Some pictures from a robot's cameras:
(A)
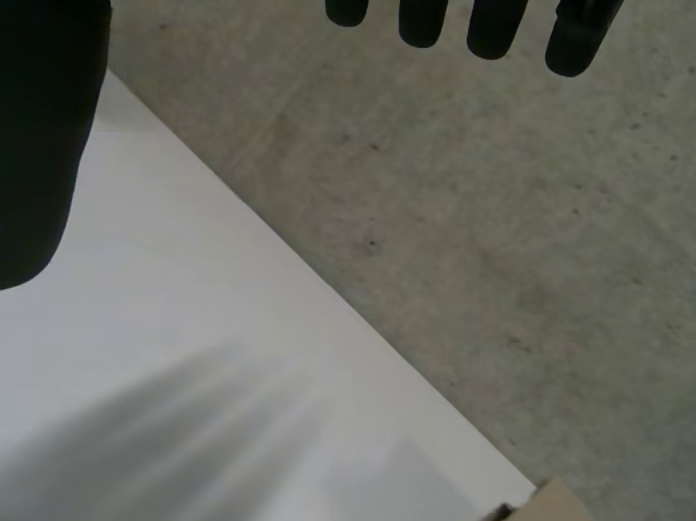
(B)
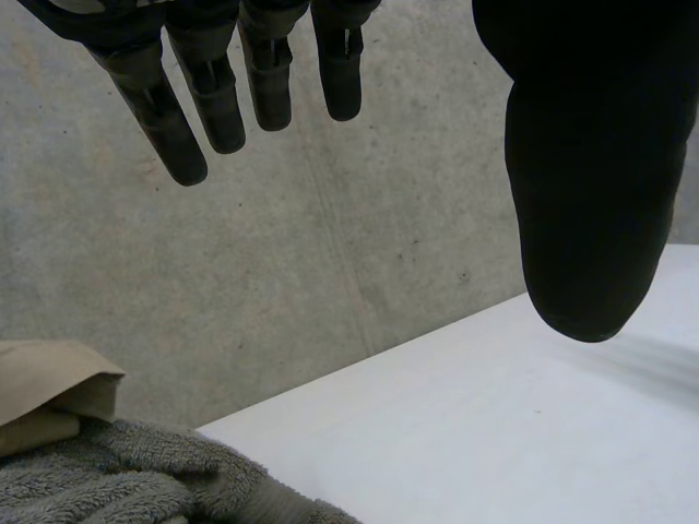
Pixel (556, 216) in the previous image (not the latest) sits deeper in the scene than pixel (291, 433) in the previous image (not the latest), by 10 inches.
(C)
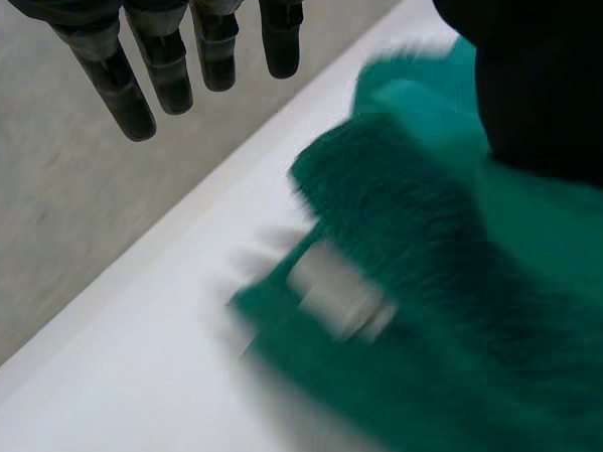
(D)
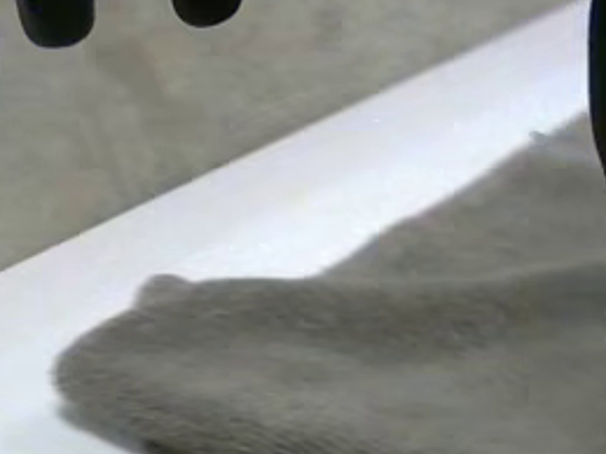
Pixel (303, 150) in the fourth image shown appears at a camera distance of 29 inches.
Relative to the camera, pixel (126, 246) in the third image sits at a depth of 21 inches.
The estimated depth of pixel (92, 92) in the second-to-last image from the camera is 20 inches.
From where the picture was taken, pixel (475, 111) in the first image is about 24 inches away.
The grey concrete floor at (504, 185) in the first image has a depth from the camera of 24 inches.
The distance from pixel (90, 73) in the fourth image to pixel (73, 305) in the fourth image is 8 inches.
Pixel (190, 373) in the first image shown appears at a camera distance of 13 inches.
